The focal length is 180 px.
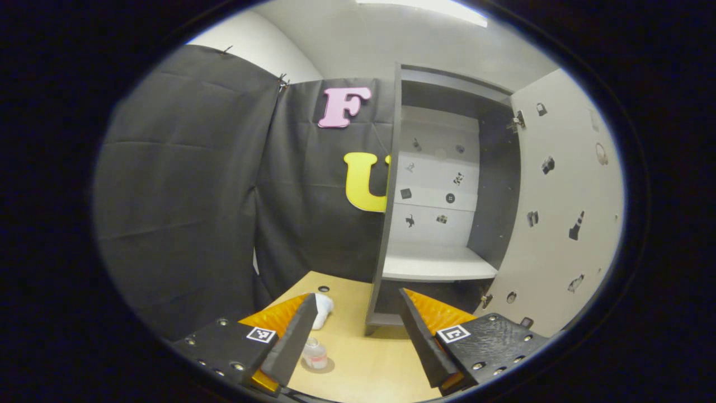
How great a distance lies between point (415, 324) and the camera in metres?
0.086

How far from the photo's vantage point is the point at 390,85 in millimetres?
837

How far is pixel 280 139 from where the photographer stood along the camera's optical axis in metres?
0.922

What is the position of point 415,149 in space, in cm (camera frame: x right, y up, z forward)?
(22.9, 24.3, 64.5)

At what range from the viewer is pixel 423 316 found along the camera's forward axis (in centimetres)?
9.5

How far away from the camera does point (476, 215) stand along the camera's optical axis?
0.599 meters

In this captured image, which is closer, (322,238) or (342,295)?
(342,295)

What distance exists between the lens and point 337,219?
0.900 metres

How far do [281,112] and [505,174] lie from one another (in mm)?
1204

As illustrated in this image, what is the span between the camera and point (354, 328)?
531 millimetres

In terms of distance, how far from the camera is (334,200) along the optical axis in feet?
2.937

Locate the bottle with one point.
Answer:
(316, 354)

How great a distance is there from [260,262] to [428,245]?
1012 mm

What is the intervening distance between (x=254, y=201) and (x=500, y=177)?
1.184 m

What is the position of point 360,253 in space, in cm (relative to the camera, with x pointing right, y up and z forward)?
(1.8, -29.2, 90.1)

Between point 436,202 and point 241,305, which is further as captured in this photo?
point 241,305

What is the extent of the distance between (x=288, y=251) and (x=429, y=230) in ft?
2.540

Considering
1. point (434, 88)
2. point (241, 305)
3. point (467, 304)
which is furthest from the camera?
point (241, 305)
